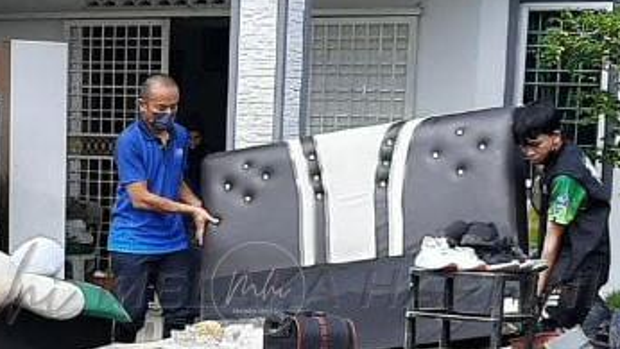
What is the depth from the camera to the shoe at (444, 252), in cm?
616.4
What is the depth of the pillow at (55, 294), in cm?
658.2
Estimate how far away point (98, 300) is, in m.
6.852
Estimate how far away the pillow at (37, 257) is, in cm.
667.2
